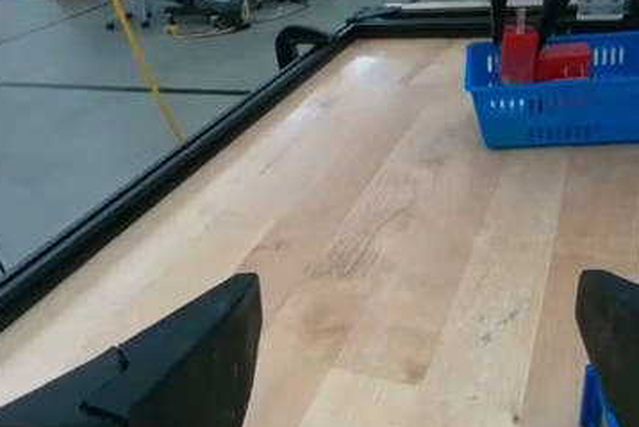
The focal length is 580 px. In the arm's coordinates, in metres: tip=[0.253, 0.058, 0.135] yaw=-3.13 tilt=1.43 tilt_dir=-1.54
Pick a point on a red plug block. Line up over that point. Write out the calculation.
Red plug block: pixel (566, 58)
Spot straight below the gripper: below the image
Gap right in the image ~ 0.145 m
Gap up in the image ~ 0.373 m
Image right, in the arm's axes = (cos(yaw), sin(yaw)) = (cos(-3.13), sin(-3.13)) = (-1.000, -0.012)
Image up, in the arm's axes = (-sin(yaw), cos(yaw)) = (0.012, -1.000)
Move = gap right * image right + gap up * image up = 0.145 * (-1.000, -0.012) + 0.373 * (0.012, -1.000) = (-0.141, -0.375) m
Target = tip + move = (0.253, 0.058) + (-0.141, -0.375) = (0.112, -0.317) m
Distance to move = sqrt((-0.141)**2 + (-0.375)**2) = 0.401 m
Lined up already (within 0.02 m)? 0.401 >= 0.02, so no
